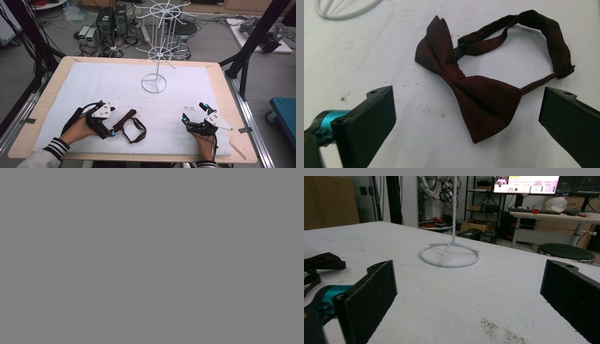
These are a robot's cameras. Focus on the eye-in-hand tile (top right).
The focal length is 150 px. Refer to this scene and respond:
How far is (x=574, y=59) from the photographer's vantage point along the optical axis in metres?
0.15

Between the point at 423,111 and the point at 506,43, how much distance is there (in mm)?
120

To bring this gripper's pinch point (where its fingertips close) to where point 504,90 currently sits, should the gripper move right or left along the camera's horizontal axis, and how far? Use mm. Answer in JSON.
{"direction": "right", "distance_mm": 23}

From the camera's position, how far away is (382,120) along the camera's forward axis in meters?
0.08

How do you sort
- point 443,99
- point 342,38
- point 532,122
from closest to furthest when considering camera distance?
point 532,122, point 443,99, point 342,38

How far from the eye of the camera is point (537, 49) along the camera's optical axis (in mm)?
166

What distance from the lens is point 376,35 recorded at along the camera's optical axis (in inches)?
8.33

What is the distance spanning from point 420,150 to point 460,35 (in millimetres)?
138

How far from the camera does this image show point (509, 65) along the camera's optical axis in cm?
16.3

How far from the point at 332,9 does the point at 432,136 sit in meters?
0.28

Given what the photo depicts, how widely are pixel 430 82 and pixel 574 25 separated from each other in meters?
0.18

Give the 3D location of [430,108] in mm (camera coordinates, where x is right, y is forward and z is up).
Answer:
(-22, 155, -25)

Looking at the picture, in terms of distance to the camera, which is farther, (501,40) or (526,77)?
(501,40)

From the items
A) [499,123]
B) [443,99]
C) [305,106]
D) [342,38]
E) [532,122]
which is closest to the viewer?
[499,123]

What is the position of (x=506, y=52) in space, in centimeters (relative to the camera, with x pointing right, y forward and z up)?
(6.1, 17.0, 3.5)

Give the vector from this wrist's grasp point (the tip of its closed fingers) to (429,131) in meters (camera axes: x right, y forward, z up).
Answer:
(-0.031, 0.032, -0.038)

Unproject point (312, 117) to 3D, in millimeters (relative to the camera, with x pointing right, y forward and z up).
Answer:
(-158, 171, -38)

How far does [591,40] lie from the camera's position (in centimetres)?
16.2

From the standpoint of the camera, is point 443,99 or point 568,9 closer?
point 443,99

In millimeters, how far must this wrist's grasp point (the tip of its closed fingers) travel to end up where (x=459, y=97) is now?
6

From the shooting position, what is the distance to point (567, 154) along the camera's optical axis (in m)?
0.12

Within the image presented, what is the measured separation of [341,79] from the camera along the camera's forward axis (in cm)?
18.7

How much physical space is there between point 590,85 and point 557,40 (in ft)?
0.17

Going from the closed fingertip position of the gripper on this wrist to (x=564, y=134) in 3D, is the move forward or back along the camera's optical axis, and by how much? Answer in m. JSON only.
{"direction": "back", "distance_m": 0.036}

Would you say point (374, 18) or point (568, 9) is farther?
point (374, 18)

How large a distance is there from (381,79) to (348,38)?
0.10 metres

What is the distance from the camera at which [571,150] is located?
74mm
